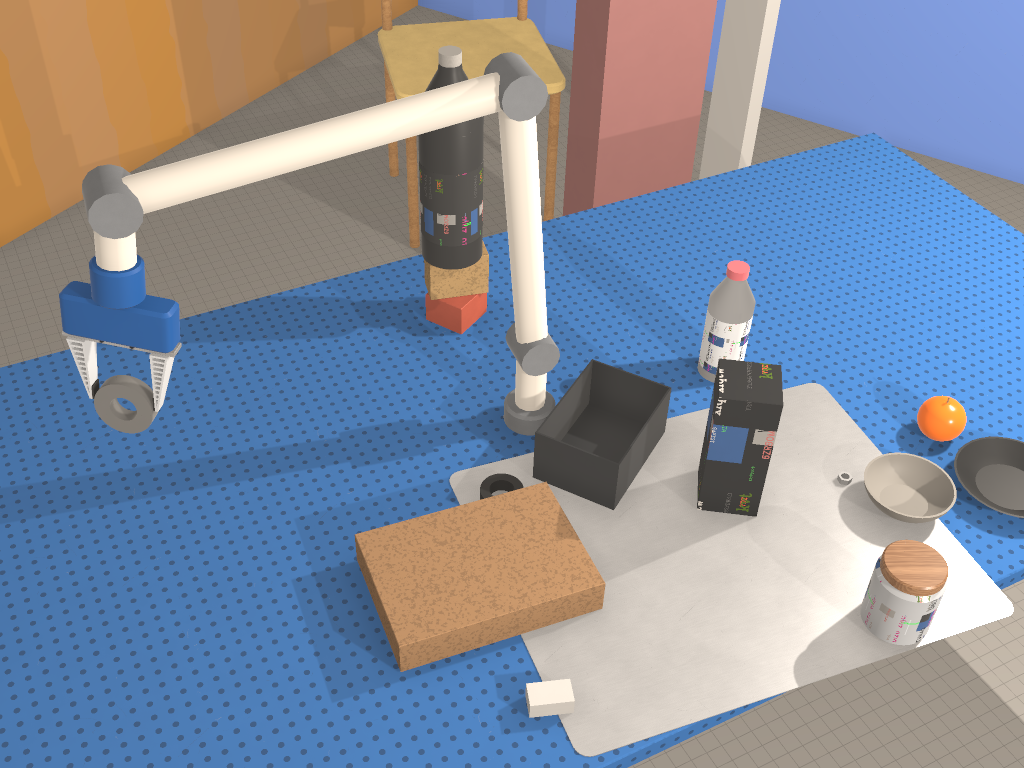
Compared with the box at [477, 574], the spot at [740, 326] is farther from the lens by 0.3m.
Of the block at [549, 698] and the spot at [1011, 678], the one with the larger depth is the spot at [1011, 678].
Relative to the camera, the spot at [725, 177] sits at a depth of 2.1m.
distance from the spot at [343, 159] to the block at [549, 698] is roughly 2.6m
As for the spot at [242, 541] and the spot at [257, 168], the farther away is the spot at [242, 541].
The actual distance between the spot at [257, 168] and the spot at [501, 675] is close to 0.6m.
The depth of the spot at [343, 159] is 3.6m.
